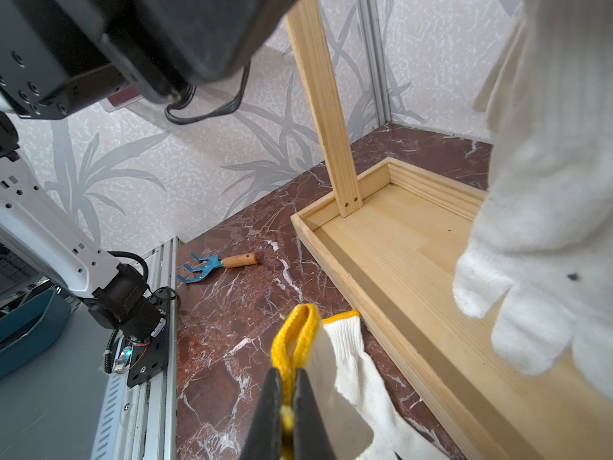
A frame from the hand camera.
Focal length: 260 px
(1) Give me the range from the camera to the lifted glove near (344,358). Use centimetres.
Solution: 31.8cm
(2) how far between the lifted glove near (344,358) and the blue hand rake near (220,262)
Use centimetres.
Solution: 34.4cm
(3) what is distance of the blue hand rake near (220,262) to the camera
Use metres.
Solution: 0.555m
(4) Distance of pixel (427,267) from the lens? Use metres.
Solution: 0.386m
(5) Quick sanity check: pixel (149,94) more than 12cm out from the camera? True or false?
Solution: false
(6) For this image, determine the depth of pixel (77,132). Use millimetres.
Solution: 554mm
